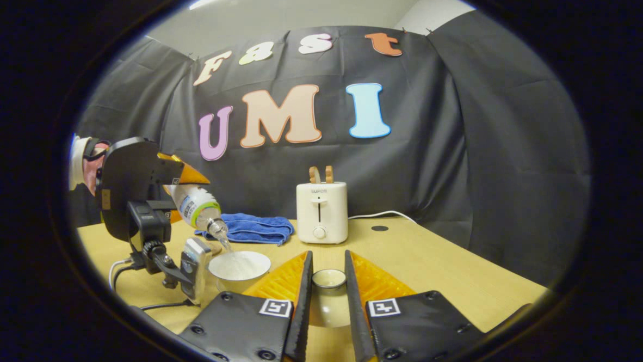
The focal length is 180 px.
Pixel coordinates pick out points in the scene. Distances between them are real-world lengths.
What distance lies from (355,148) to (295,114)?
12.64 inches

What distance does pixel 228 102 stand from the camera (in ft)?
2.511

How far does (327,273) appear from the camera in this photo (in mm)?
115

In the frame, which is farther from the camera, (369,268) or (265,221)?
(265,221)

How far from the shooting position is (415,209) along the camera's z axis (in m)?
0.627

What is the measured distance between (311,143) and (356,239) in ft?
1.564

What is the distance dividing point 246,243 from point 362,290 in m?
0.419

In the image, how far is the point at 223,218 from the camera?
1.635 ft

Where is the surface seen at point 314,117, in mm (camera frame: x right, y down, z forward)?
(-33, -318, 728)

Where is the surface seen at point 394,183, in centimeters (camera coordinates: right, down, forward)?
(28.5, 1.2, 64.4)

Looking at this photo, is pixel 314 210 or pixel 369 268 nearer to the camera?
pixel 369 268

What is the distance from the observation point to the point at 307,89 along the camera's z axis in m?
0.732

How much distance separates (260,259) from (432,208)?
2.183ft

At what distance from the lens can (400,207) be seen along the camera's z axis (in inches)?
25.43

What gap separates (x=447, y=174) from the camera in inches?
22.11

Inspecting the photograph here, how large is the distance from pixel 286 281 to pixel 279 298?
0.019m

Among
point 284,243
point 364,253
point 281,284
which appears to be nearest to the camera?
point 281,284

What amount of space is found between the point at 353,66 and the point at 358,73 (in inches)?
2.53

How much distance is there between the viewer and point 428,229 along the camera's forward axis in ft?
2.019

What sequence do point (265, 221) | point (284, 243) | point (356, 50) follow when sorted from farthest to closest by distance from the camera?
point (356, 50)
point (265, 221)
point (284, 243)

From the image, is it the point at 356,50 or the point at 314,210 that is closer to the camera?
the point at 314,210

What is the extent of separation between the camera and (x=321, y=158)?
2.396 ft

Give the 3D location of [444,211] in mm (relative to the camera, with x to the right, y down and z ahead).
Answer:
(504, 142, 585)
